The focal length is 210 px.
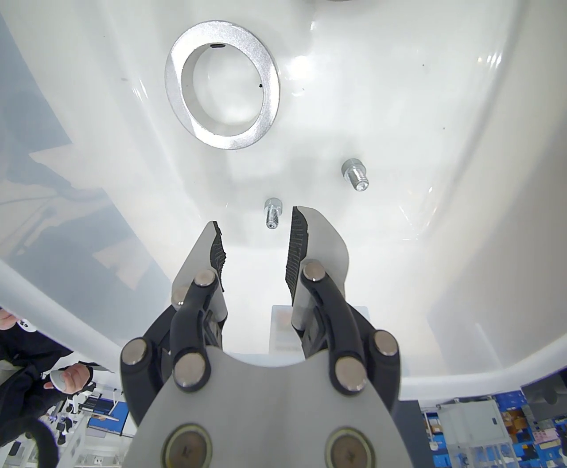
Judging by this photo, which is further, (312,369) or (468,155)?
(468,155)

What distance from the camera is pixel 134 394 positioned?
5.7 cm

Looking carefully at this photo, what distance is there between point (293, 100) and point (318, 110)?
0.044 ft

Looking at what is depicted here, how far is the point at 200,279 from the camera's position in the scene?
3.37 inches

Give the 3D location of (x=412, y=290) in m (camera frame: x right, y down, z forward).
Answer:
(0.140, 0.064, 0.201)

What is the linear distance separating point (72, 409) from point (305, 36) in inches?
275.61

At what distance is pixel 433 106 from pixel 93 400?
22.332ft

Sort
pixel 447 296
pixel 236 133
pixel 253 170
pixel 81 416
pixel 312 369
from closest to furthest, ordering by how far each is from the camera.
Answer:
pixel 312 369 → pixel 236 133 → pixel 253 170 → pixel 447 296 → pixel 81 416

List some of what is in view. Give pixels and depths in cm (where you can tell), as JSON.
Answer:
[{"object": "tray", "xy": [444, 220], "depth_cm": 14.3}, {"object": "silver ring", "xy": [223, 85]}, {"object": "small silver bolt", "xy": [273, 214], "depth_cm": 13.8}]

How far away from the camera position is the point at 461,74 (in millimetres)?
87

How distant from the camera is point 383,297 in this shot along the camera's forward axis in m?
0.212

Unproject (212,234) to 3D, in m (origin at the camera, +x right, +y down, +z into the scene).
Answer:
(-0.031, 0.005, 0.111)

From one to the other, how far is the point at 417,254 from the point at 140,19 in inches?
8.83

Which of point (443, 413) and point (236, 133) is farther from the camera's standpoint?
point (443, 413)

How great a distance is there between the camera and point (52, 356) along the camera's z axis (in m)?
0.729

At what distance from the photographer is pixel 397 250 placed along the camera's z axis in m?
0.165

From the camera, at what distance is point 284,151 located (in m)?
0.120

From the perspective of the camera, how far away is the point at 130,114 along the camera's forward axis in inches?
4.45
